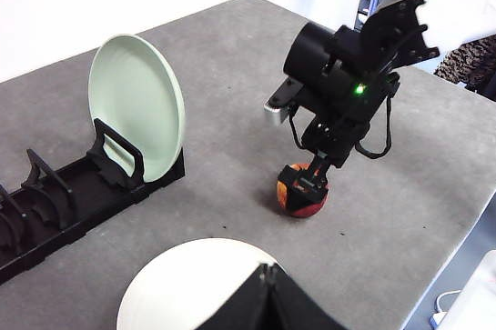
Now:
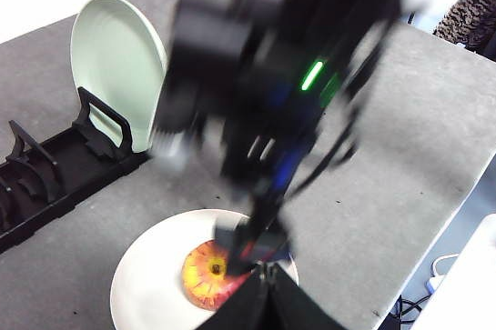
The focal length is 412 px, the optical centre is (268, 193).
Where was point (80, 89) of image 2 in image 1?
[96, 120]
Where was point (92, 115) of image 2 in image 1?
[106, 145]
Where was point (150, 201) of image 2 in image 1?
[159, 229]
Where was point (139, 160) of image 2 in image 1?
[150, 189]
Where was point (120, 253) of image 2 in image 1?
[128, 280]
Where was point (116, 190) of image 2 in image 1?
[126, 218]
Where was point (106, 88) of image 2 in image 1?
[120, 120]
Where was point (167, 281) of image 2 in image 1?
[172, 309]
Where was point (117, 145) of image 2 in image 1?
[129, 174]
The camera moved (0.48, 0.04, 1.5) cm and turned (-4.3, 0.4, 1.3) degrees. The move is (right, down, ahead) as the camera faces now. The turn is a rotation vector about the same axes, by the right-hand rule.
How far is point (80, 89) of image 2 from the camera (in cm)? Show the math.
Match in image 1: (96, 120)
Lens distortion: small
With the camera's turn undone = (96, 120) rotated by (4.3, -0.4, -1.3) degrees = (88, 91)
Parallax in x = 88 - 80 = 8 px, too small to triangulate
Depth ≈ 56.1 cm
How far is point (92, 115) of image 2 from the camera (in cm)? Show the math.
Match in image 1: (106, 145)
Lens distortion: small
With the camera's turn undone = (106, 145) rotated by (4.3, -0.4, -1.3) degrees = (99, 117)
Parallax in x = 99 - 92 = 7 px, too small to triangulate
Depth ≈ 60.3 cm
